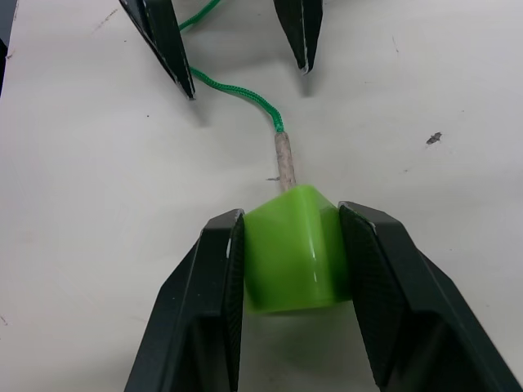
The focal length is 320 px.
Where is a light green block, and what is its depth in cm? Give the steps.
Location: (294, 244)
Endpoints: (287, 191), (300, 310)
Size in the image = sqrt((300 - 287)**2 + (310 - 191)**2) = 120 px
True size ~ 2.9 cm
Distance = focal length * true size / size in the image = 320 * 2.9 / 120 = 7.7 cm
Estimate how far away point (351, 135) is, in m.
0.12
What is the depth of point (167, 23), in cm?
10.0
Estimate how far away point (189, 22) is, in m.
0.14
